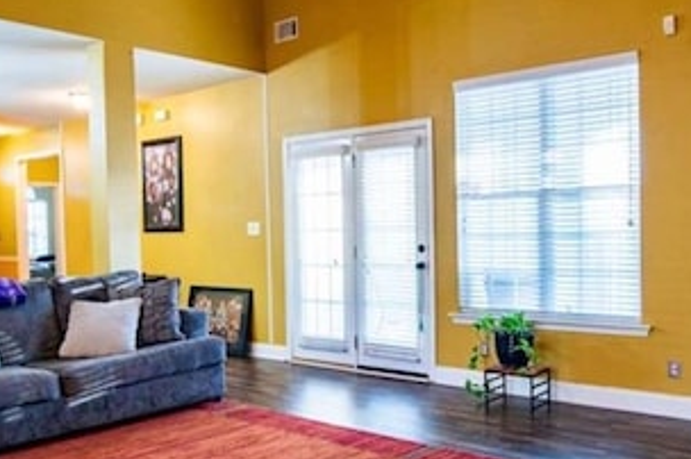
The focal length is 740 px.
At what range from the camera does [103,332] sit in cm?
491

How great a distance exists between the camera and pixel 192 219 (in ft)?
25.4

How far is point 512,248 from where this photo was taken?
5.35 metres

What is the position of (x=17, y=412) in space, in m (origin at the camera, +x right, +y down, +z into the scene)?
(-1.84, 1.03, 4.17)

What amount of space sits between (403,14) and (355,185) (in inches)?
56.1

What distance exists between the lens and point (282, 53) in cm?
686

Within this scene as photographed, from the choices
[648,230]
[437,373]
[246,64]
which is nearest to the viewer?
[648,230]

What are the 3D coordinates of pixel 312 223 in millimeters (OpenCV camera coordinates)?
(-293, -46, 6670)

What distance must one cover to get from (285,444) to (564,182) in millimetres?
2559

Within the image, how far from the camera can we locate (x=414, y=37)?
586 cm

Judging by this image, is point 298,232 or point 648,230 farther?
point 298,232

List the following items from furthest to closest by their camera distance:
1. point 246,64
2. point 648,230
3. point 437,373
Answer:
1. point 246,64
2. point 437,373
3. point 648,230

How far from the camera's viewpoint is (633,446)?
4054 mm

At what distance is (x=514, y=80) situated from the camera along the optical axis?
5.27m

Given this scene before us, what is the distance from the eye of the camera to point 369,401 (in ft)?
17.2

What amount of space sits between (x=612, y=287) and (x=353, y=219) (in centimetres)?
227

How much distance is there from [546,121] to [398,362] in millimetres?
2260

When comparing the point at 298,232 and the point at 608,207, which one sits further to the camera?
the point at 298,232

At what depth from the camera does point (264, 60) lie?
23.0 ft

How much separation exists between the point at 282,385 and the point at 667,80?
138 inches

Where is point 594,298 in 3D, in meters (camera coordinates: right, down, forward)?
(1.68, 0.47, 4.97)

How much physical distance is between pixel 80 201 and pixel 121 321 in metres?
4.56
